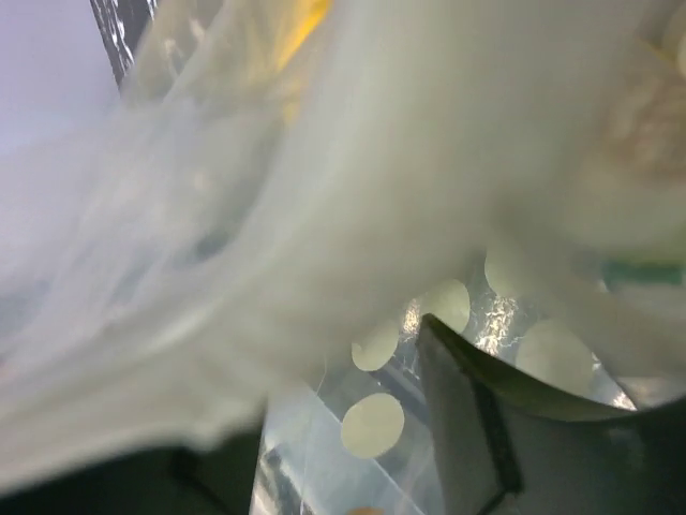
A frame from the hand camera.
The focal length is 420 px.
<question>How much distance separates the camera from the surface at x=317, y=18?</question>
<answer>22.2 centimetres.</answer>
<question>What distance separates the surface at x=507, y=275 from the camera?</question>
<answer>19.5 centimetres.</answer>
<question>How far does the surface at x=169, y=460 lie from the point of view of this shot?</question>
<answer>6.3 centimetres.</answer>
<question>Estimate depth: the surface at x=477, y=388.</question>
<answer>8.1 centimetres.</answer>
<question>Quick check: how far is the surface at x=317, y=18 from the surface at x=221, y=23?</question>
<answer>12.3 centimetres.</answer>
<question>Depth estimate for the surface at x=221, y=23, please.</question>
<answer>30.6 centimetres.</answer>
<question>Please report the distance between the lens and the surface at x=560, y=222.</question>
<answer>16.7 centimetres.</answer>
